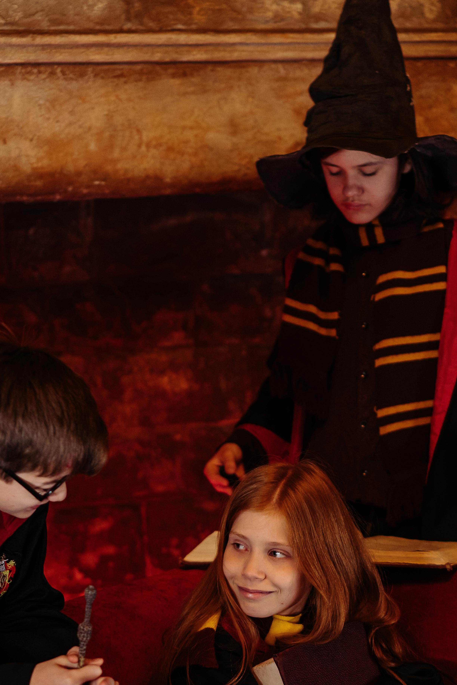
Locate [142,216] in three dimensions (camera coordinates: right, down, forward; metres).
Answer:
(-0.26, -0.38, 2.93)

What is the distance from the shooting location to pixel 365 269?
2.14m

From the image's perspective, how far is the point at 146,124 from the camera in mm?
2547

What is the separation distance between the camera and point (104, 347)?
9.66ft

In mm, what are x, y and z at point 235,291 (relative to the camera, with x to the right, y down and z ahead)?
(22, -160, 3053)

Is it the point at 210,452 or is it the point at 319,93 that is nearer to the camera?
the point at 319,93

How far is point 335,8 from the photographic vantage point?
2652 millimetres

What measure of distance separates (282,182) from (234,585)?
106cm

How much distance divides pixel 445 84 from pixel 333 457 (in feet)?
3.90

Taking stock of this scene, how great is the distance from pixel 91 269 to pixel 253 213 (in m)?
0.53

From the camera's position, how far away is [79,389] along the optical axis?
143 cm

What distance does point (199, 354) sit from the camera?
3.03m

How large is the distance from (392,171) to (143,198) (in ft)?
3.53

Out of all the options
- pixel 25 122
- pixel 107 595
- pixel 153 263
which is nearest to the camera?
pixel 107 595

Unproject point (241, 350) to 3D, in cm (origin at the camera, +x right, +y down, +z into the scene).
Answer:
(4, 3, 307)

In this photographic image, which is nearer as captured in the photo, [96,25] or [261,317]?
[96,25]

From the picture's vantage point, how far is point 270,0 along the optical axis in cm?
262

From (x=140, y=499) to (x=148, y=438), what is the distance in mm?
198

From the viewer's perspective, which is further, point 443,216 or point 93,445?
point 443,216

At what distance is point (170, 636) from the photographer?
5.14 feet

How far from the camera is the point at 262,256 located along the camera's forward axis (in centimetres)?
306

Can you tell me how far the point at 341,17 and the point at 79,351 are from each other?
1304 mm

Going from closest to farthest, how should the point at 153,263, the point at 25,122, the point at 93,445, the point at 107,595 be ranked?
the point at 93,445, the point at 107,595, the point at 25,122, the point at 153,263
